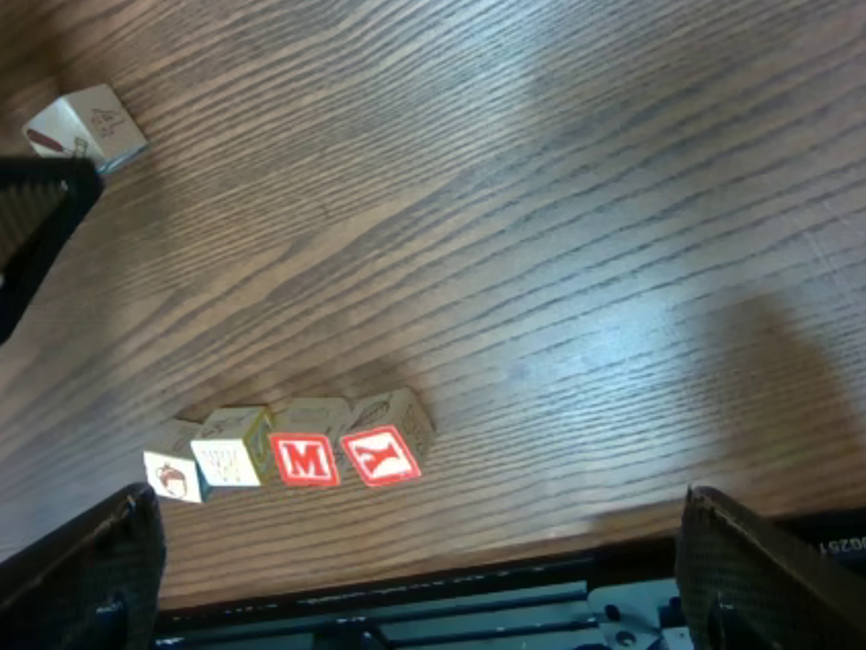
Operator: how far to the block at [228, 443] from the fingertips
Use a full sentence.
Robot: Measured from the fingertips, the block at [228, 443] is 9.9 in away.
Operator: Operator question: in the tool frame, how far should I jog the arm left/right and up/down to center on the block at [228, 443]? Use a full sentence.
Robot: Aligning the claw with the block at [228, 443] in the end effector's frame takes 3.7 in to the left and 5.4 in down.
